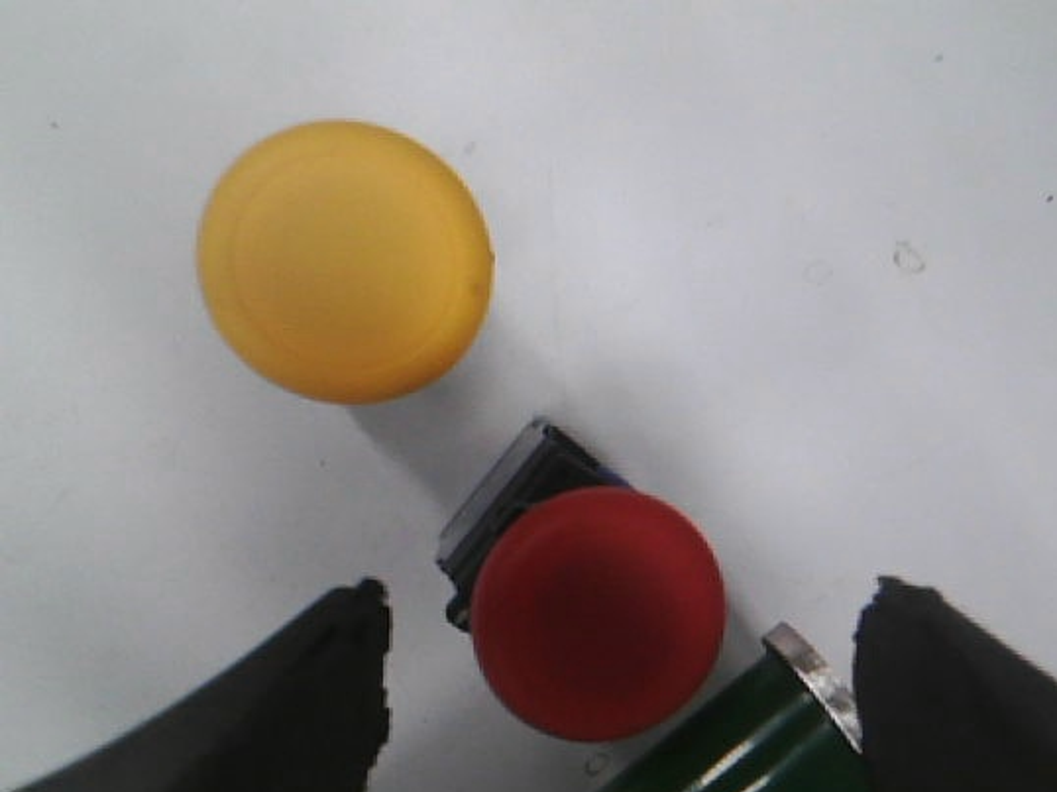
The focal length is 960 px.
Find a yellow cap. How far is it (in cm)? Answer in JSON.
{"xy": [342, 254], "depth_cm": 12.9}
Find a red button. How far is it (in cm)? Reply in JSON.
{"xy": [600, 590], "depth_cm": 14.2}
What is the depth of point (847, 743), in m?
0.16
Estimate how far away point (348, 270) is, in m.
0.13
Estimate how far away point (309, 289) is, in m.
0.13
